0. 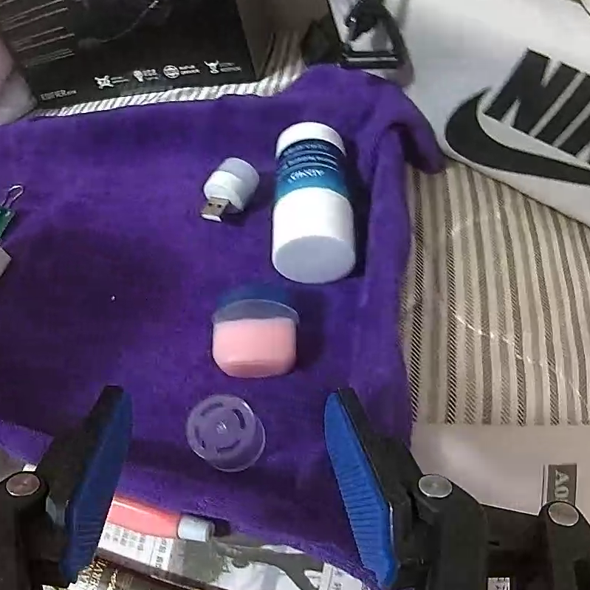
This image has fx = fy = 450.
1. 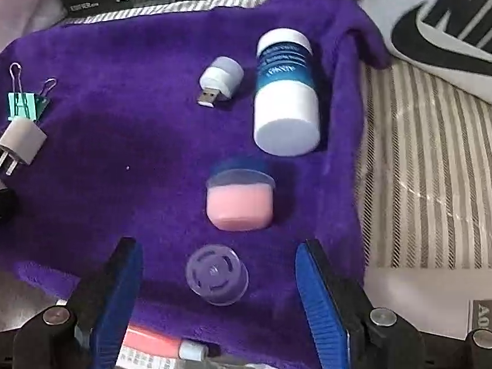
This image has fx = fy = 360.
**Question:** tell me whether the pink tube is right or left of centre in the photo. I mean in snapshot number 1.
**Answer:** left

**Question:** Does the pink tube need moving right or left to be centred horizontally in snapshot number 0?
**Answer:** right

